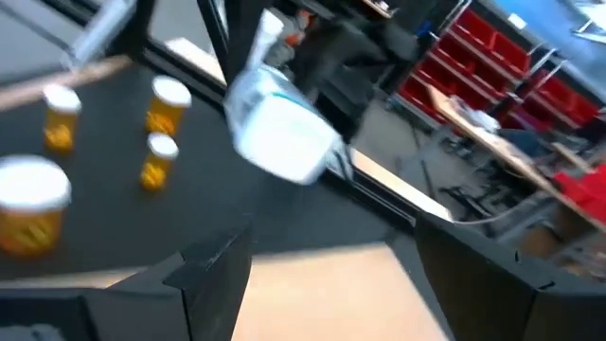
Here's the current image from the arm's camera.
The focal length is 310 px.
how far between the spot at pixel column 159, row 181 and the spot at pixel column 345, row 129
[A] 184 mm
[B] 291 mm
[B] 291 mm
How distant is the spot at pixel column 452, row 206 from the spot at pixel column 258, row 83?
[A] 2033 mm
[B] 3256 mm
[B] 3256 mm
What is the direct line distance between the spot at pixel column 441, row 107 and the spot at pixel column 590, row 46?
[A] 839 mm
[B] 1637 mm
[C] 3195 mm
[C] 3195 mm
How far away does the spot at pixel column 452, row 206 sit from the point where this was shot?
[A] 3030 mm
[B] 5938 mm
[A] 3030 mm
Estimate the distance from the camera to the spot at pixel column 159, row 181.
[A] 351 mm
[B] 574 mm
[A] 351 mm
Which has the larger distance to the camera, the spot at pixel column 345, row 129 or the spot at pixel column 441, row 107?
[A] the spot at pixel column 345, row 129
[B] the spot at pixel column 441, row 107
[B] the spot at pixel column 441, row 107
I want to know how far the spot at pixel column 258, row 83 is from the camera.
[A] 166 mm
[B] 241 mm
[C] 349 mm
[A] 166 mm
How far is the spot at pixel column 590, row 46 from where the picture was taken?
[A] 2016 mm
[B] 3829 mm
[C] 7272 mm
[B] 3829 mm
